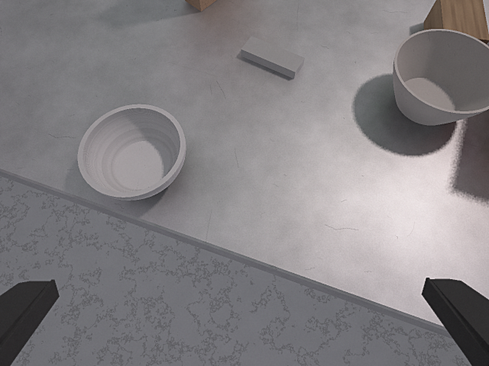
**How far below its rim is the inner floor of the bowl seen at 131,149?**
0.03 m

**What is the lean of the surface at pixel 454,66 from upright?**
25 degrees

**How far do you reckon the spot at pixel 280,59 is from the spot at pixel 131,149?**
0.18 m

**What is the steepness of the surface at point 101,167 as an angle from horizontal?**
55 degrees

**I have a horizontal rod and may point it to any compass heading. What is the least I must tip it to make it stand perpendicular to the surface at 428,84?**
90 degrees

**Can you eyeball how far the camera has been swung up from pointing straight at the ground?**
24 degrees

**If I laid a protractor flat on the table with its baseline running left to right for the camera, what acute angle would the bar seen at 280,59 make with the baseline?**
30 degrees

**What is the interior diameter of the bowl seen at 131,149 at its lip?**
0.08 m

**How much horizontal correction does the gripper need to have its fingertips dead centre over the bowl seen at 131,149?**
0.16 m

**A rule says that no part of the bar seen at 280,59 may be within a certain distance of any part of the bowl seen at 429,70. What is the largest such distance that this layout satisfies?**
0.09 m

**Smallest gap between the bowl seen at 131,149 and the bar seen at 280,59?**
0.12 m

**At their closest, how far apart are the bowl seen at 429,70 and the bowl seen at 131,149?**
0.19 m

